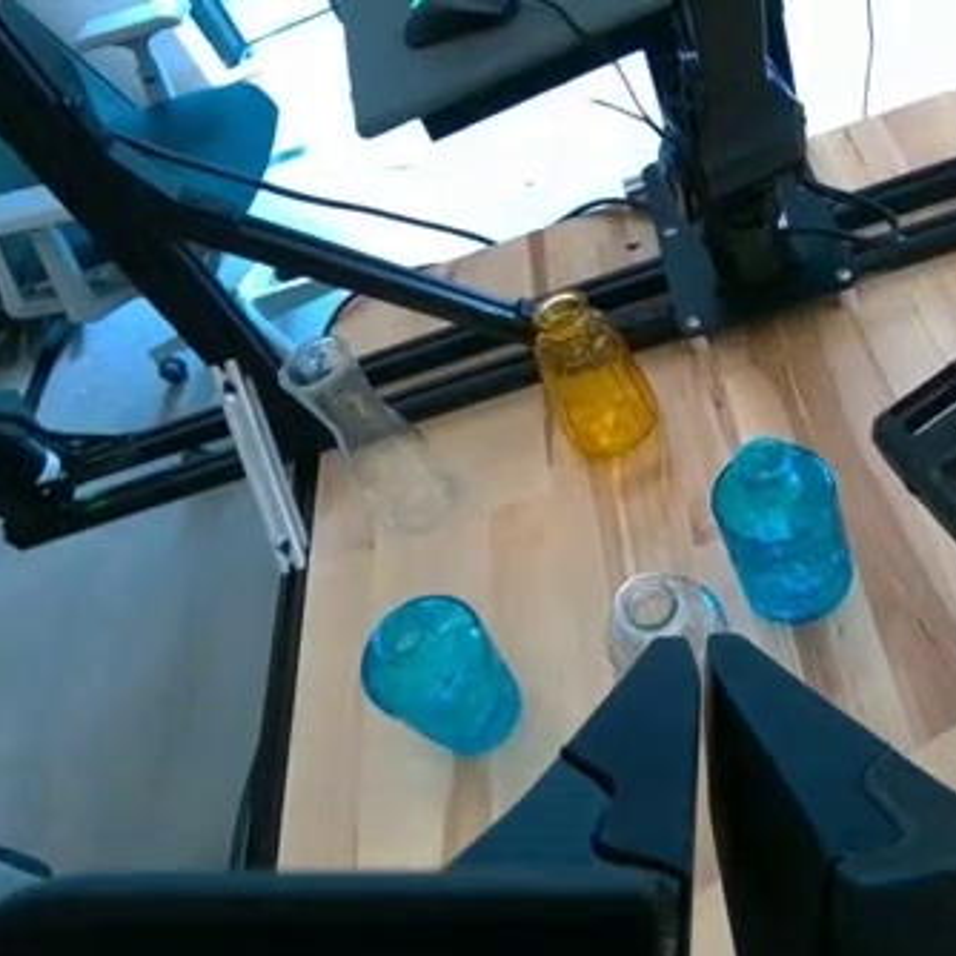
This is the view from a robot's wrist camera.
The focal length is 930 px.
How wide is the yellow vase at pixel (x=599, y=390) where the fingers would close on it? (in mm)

Looks like 59 millimeters.

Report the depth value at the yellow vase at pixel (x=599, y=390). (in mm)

It's roughly 593 millimeters from the lens.

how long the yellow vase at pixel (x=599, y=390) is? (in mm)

It's about 112 millimeters long.

